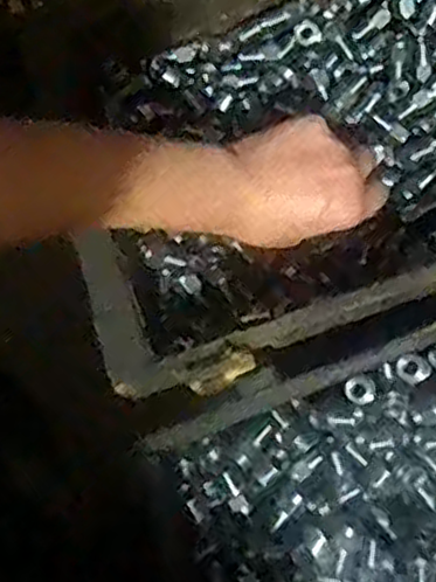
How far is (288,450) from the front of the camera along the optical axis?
49.0 cm

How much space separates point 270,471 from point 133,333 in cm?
11.3

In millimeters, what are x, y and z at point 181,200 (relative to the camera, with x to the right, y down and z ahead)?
(-19, -49, 437)

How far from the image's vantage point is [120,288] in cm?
47.7

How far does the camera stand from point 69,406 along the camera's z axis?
0.468 meters

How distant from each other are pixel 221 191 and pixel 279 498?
181 mm

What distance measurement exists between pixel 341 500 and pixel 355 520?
0.043 feet

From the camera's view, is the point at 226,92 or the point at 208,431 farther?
the point at 226,92

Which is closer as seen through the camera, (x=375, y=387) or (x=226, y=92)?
(x=375, y=387)

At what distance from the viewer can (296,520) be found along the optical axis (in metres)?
0.486

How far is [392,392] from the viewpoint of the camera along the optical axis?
19.13 inches

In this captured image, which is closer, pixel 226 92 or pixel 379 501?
pixel 379 501

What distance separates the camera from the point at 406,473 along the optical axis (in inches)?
19.12

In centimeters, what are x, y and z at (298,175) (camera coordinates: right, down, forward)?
(4.6, -6.5, 45.7)

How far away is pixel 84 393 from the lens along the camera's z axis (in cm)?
47.0

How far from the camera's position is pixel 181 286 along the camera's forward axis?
523 millimetres

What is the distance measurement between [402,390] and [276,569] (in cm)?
12.2

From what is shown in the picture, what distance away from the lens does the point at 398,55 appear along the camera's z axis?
54.5 cm

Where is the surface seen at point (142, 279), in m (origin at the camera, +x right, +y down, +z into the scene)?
(-0.047, -0.008, 0.518)

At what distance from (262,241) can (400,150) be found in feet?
0.471

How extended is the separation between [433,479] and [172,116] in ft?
0.934
